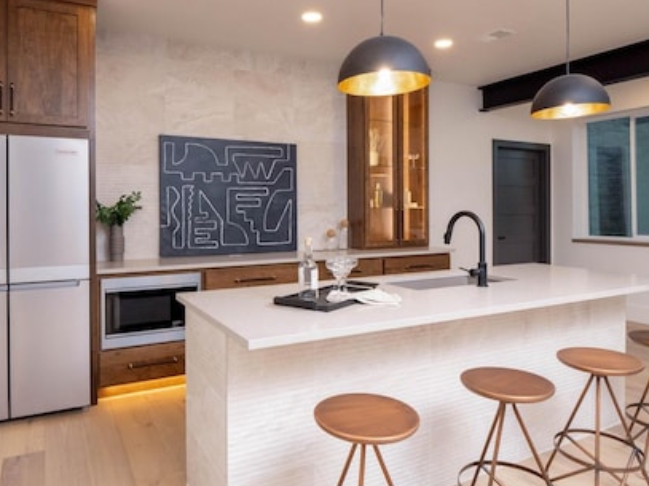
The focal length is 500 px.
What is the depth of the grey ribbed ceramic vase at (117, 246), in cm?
377.7
